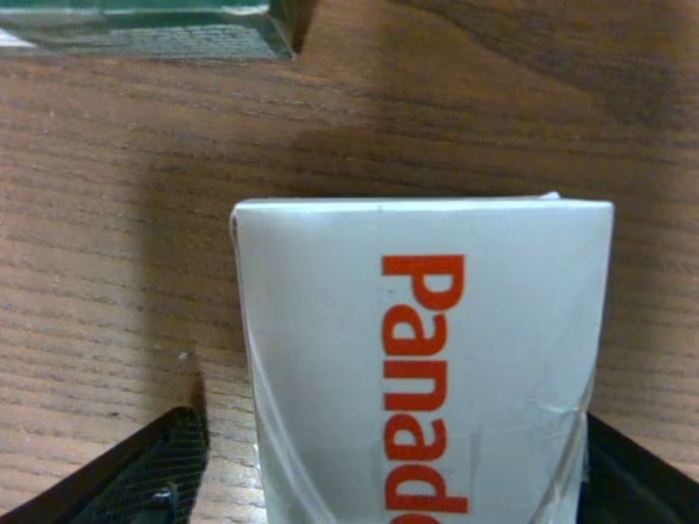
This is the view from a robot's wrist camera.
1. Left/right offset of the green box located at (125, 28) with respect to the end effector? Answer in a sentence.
The off-center distance of the green box located at (125, 28) from the gripper centerline is 3.1 cm to the left.
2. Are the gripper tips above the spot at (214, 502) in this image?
Yes.
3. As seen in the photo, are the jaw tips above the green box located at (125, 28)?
No.
